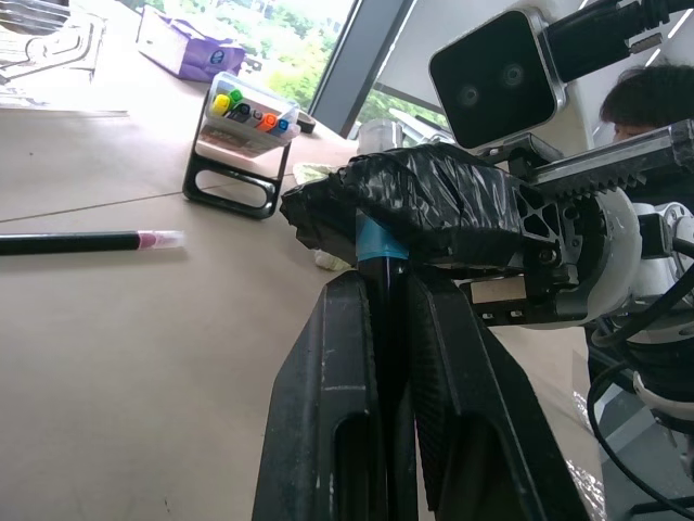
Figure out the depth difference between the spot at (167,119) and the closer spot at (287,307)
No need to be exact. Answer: 16 cm
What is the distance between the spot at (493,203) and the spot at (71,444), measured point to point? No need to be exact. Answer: 17 cm
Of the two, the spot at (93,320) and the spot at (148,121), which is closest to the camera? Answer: the spot at (93,320)
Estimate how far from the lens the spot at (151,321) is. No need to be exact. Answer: 22 cm
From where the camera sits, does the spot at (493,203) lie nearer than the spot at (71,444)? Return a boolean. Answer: true
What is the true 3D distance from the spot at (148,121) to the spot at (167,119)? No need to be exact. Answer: 3 cm
